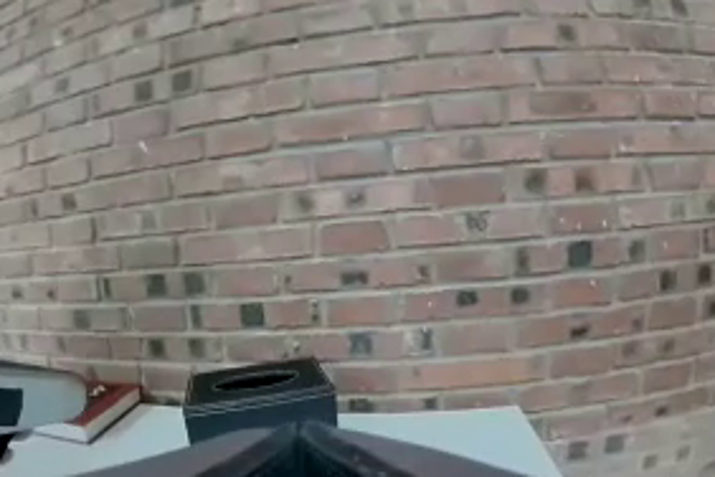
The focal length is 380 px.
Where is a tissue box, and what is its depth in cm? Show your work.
Location: (257, 397)
Opposite edges: (182, 409), (333, 389)
Span in the image = sqrt((333 - 182)**2 + (409 - 389)**2) = 152 px
True span ~ 19.8 cm
Depth = focal length * true span / span in the image = 380 * 19.8 / 152 = 49.5 cm
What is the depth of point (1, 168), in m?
0.70
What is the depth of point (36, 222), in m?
0.69
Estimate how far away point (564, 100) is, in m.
0.51
